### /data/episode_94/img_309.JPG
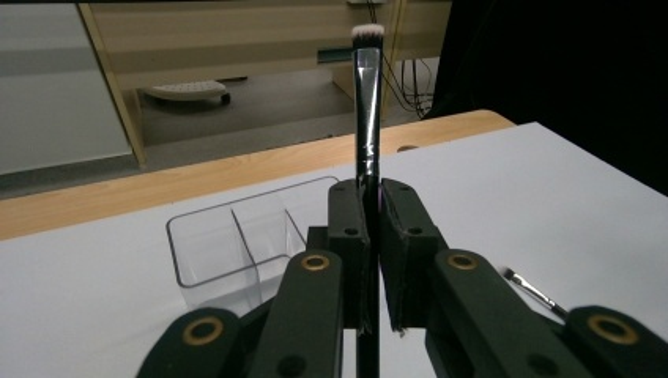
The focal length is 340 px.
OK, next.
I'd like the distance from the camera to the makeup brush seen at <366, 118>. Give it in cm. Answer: 9.6
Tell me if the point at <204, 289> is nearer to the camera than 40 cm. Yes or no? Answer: yes
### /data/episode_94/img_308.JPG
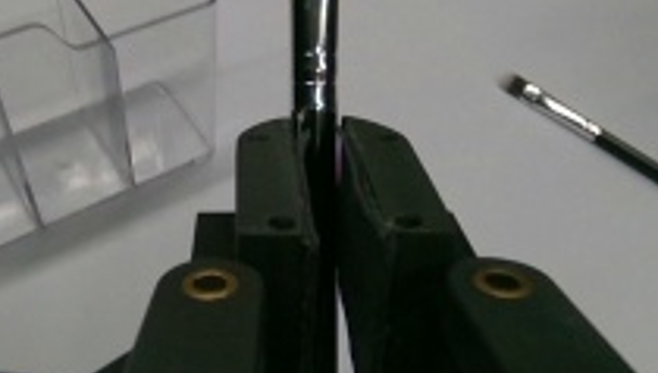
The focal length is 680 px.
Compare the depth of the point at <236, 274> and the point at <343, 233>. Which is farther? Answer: point at <343, 233>
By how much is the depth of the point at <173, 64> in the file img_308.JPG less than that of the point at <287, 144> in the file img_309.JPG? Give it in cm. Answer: 136.7
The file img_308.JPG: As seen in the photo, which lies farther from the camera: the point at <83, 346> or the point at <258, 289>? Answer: point at <83, 346>
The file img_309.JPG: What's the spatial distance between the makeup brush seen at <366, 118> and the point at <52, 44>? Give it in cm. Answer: 135.8
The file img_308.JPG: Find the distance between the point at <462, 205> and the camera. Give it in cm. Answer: 30.6
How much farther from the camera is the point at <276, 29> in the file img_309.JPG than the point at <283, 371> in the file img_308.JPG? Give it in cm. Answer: 124.9
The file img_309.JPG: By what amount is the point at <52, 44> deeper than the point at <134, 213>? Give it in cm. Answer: 67.7
